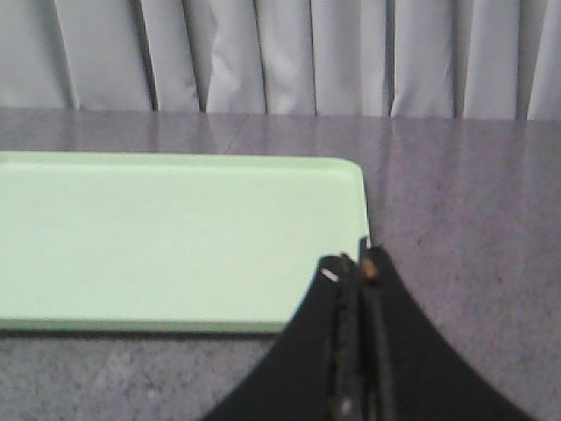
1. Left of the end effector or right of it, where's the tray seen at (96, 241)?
left
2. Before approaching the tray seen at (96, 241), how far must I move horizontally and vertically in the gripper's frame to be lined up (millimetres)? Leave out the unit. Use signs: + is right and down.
[-185, 144]
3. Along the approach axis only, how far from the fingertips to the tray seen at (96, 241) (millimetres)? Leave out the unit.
266
